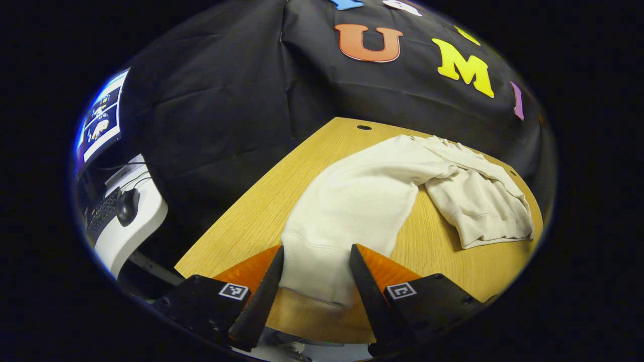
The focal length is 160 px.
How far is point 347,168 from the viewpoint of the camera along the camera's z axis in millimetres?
233

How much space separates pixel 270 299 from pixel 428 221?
199mm

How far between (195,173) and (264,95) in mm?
445

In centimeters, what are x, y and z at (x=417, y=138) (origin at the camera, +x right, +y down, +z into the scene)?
(27.8, -15.1, 39.0)

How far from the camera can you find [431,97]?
46.0 centimetres

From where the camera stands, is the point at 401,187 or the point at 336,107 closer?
the point at 401,187

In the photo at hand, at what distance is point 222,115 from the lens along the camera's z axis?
1.508ft

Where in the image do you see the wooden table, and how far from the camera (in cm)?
(252, 216), 17.0 cm

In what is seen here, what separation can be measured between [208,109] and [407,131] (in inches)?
29.29

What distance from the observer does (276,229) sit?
0.517ft

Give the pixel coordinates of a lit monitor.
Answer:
(100, 120)

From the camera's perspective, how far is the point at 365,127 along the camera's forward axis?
1.608 feet

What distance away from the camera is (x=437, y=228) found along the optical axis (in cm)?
15.8

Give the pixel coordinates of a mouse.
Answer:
[128,206]

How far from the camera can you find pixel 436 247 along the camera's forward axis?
0.135 meters

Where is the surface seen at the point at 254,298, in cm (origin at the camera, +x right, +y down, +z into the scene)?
(-3.6, 7.0, 5.9)

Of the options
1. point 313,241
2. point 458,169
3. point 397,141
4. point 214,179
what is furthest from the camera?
point 214,179

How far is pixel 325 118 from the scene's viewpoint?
0.676 m

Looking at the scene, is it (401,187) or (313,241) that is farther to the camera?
(401,187)

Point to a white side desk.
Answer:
(146, 226)
